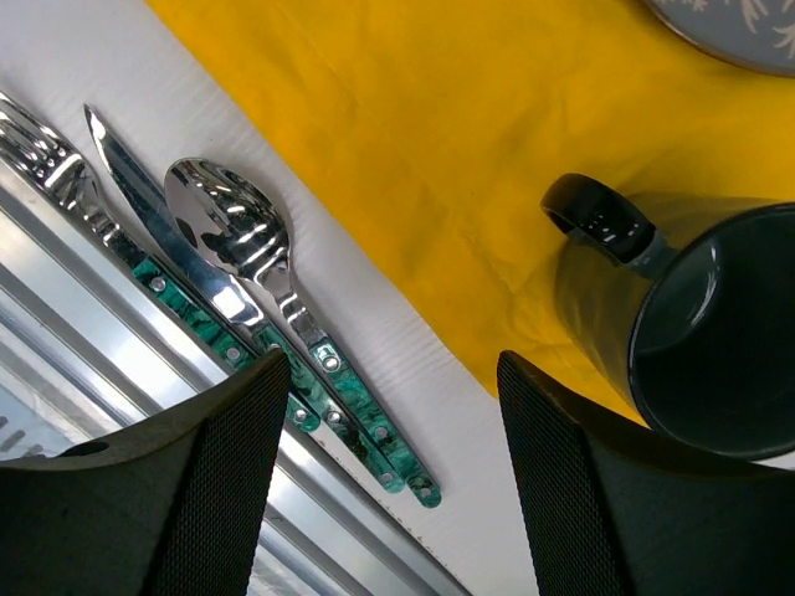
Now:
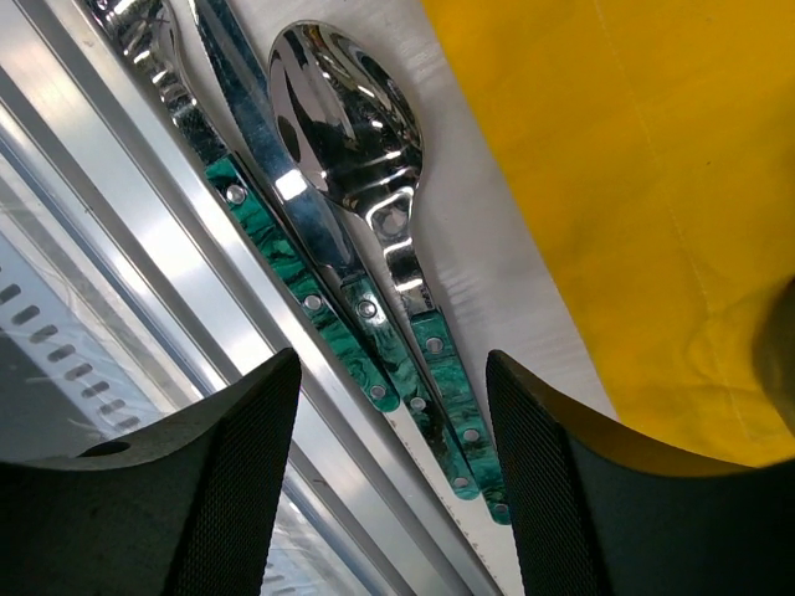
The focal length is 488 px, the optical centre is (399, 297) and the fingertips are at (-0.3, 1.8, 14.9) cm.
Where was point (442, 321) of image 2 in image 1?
[332, 343]
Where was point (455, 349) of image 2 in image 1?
[348, 363]
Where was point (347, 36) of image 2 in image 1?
[215, 162]
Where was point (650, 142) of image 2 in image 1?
[431, 186]
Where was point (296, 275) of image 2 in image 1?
[215, 334]
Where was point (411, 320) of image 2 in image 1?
[310, 349]
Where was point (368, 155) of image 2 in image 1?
[243, 233]
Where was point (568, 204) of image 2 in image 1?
[394, 239]
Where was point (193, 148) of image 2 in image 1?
[120, 258]
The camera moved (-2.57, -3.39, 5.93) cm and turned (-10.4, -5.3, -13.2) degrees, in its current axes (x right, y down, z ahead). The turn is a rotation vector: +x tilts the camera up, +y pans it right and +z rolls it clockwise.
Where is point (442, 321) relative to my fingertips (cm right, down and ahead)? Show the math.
Match in image 1: (332, 343)
Lens distortion: small
Without the rotation = (332, 343) rotated by (10.4, 5.3, 13.2) degrees = (379, 244)
Disparity in y = 244 − 321 = -77 px
Pixels from centre = 244 − 297 = -53 px
Depth = (focal length × move down − pixels from centre × move ahead) ÷ disparity = (488 × (-3.39) − (-53) × 5.93) ÷ (-77) = (-1654.32 − (-314.29)) ÷ (-77) = -1340.03 ÷ (-77) = 17.4 cm
Right of the camera = (x − centre x) × depth ÷ focal length = (442 − 399) × 17.4 ÷ 488 = 1.5 cm
Down from the camera = (y − centre y) × depth ÷ focal length = (321 − 297) × 17.4 ÷ 488 = 0.9 cm
Offset = (right, down, depth) − fingertips = (1.5, 0.9, 17.4) − (-0.3, 1.8, 14.9) = (1.8, -0.9, 2.5) cm
Between the fingers? no
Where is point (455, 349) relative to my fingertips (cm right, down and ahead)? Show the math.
Match in image 1: (348, 363)
Lens distortion: small
Without the rotation = (348, 363) rotated by (10.4, 5.3, 13.2) degrees = (390, 267)
Disparity in y = 267 − 349 = -82 px
Pixels from centre = 267 − 297 = -30 px
Depth = (focal length × move down − pixels from centre × move ahead) ÷ disparity = (488 × (-3.39) − (-30) × 5.93) ÷ (-82) = (-1654.32 − (-177.9)) ÷ (-82) = -1476.42 ÷ (-82) = 18.0 cm
Right of the camera = (x − centre x) × depth ÷ focal length = (455 − 399) × 18.0 ÷ 488 = 2.1 cm
Down from the camera = (y − centre y) × depth ÷ focal length = (349 − 297) × 18.0 ÷ 488 = 1.9 cm
Offset = (right, down, depth) − fingertips = (2.1, 1.9, 18.0) − (-0.3, 1.8, 14.9) = (2.4, 0.1, 3.1) cm
Between the fingers? no
